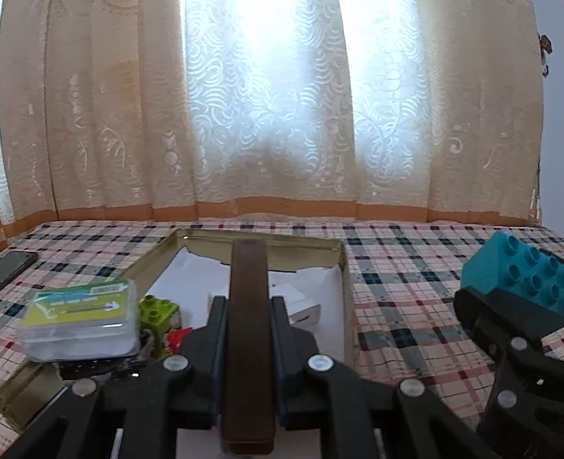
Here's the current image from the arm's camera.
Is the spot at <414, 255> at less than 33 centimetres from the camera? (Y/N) N
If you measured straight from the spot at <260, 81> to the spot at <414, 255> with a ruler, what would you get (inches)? Just about 14.3 inches.
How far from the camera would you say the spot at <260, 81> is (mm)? Close to 456 millimetres.
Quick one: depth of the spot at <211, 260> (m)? Close to 0.354 metres.
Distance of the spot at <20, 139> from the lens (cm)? Its depth is about 40.0 centimetres.
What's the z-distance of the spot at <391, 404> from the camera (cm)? I'd estimate 6.5 centimetres.
